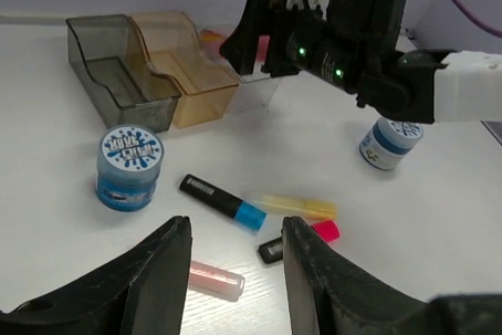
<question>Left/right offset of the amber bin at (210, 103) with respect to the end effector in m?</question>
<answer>0.044 meters to the left</answer>
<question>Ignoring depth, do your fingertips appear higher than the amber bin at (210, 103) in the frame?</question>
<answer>no</answer>
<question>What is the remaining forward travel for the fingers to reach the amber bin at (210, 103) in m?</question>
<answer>0.331 meters</answer>
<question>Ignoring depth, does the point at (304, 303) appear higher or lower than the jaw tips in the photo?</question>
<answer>lower</answer>
